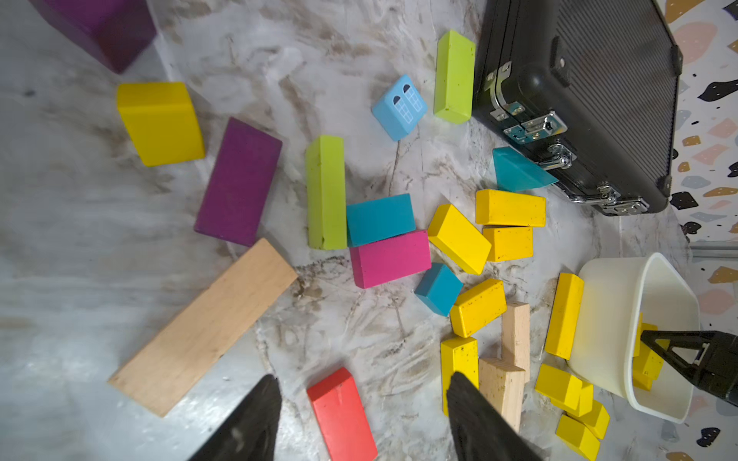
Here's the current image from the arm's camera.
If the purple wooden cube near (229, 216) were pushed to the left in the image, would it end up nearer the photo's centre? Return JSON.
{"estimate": "no"}
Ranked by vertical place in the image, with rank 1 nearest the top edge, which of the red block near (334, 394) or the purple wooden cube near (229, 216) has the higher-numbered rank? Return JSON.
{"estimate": "the red block"}
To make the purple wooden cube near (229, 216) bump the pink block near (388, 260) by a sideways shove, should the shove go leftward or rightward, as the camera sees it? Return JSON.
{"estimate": "rightward"}
